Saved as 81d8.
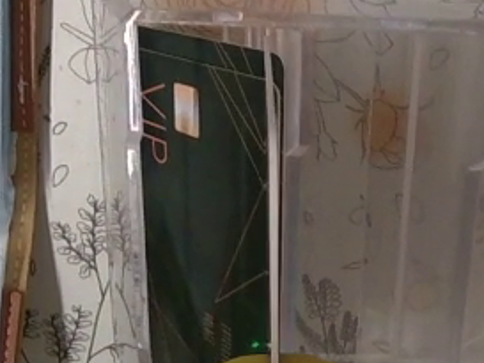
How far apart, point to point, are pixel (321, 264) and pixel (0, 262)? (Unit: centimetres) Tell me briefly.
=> Close to 8.4 centimetres.
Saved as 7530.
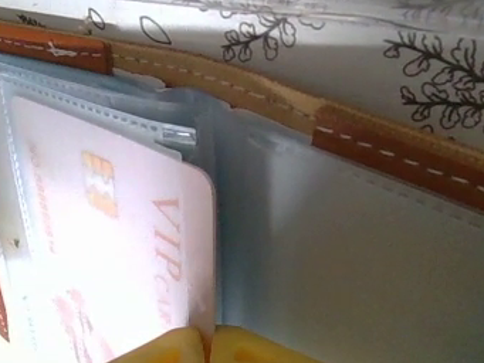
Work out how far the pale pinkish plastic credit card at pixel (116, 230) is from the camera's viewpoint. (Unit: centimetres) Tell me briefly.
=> Looks like 10.4 centimetres.
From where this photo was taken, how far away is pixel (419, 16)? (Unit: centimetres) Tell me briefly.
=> I'd estimate 7.1 centimetres.
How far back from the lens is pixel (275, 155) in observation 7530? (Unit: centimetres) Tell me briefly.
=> About 8.9 centimetres from the camera.
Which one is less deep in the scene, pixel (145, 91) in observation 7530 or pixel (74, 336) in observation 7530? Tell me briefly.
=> Pixel (145, 91) in observation 7530 is closer.
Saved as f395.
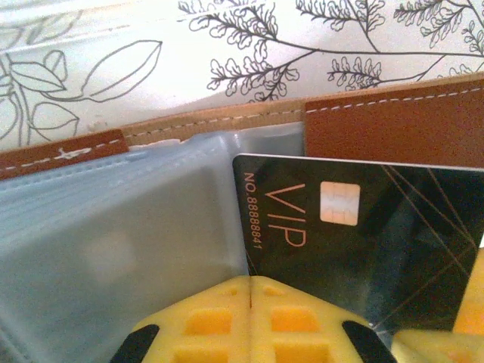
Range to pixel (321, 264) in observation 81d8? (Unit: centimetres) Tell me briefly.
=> I'd estimate 19.0 centimetres.
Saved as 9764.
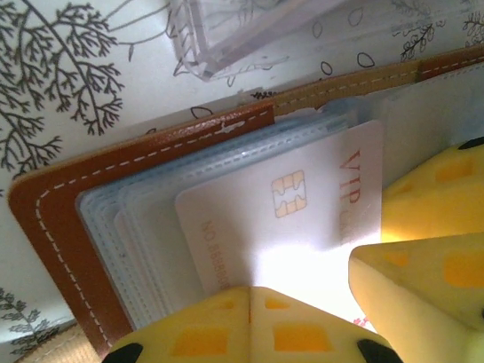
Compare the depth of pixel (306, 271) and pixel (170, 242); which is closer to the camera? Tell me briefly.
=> The nearer one is pixel (170, 242).
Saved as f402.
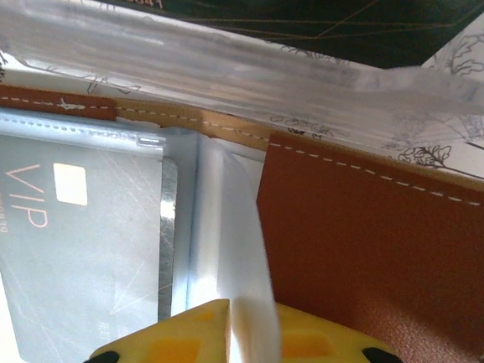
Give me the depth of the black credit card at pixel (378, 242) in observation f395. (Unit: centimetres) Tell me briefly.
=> 7.0 centimetres or so.
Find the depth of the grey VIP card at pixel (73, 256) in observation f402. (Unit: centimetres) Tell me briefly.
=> Approximately 9.7 centimetres.
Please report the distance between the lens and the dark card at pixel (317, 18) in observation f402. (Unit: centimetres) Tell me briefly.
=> That's 7.7 centimetres.
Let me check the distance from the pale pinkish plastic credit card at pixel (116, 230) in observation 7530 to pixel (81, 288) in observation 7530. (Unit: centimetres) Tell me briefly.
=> About 2.6 centimetres, straight-line.
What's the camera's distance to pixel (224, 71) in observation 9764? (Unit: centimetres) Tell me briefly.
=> 7.5 centimetres from the camera.
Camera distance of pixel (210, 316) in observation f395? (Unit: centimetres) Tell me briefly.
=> Estimated at 7.0 centimetres.
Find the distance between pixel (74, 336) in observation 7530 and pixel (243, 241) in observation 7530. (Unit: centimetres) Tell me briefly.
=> Around 6.0 centimetres, point to point.
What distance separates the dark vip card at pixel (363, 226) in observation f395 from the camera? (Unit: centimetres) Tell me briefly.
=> Estimated at 7.0 centimetres.
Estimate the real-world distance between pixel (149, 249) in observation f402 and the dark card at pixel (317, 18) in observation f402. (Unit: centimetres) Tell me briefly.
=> Best guess: 7.4 centimetres.
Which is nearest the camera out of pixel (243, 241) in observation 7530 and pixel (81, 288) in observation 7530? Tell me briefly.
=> Looks like pixel (243, 241) in observation 7530.
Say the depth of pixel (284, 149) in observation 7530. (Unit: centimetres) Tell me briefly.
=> About 8.8 centimetres from the camera.
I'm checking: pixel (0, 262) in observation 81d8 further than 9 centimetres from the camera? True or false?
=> true
